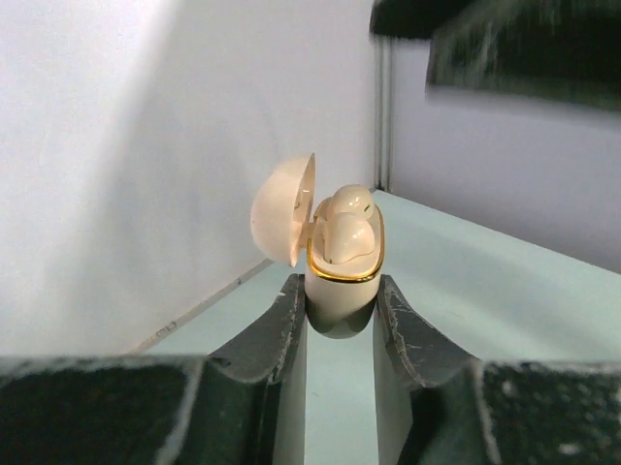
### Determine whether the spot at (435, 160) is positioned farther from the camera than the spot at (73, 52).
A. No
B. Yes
B.

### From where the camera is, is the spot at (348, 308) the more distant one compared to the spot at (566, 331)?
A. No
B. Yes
A.

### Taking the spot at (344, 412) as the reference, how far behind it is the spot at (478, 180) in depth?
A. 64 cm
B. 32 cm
B.

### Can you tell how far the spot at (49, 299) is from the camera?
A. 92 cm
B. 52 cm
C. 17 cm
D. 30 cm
B.

